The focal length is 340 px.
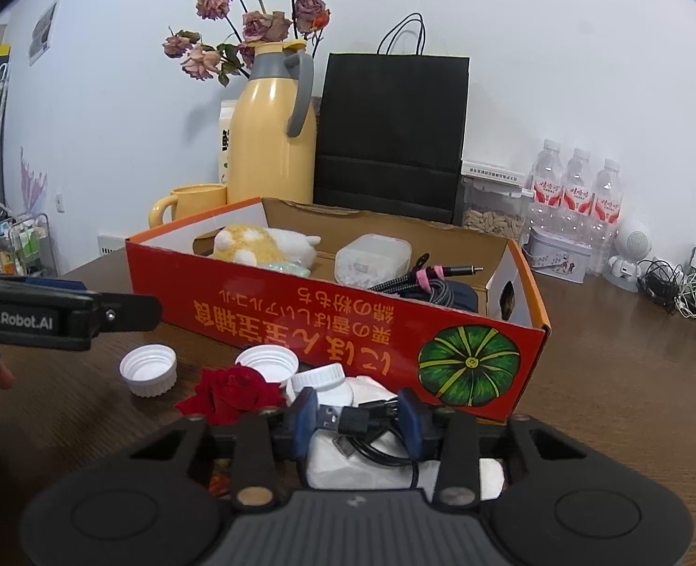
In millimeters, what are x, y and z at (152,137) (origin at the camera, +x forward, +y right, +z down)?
(838, -577, -443)

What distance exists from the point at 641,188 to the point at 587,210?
0.163 metres

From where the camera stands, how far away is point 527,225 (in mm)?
521

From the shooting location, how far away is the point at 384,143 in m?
0.543

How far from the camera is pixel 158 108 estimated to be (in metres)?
0.799

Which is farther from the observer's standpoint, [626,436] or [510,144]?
[510,144]

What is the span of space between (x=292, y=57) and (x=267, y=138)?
0.423 feet

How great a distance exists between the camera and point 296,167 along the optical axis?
48.5 centimetres

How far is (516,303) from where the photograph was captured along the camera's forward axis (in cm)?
24.1

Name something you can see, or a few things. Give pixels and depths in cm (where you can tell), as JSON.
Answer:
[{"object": "white packet", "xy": [357, 465], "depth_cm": 11.6}, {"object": "red cardboard box", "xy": [310, 322], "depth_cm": 21.0}, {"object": "black USB cable", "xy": [357, 418]}, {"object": "small white bottle", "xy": [324, 382]}]

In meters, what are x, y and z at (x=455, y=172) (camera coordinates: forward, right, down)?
(0.509, 0.168, -0.178)

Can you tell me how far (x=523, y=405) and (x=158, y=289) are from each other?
0.296 meters

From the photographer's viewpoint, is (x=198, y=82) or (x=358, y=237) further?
(x=198, y=82)

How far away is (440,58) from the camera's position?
0.453m

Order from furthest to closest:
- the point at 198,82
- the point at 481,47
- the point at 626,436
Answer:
the point at 198,82
the point at 481,47
the point at 626,436

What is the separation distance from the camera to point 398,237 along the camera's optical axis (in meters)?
0.402

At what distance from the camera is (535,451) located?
6.4cm

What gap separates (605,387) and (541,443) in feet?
0.769
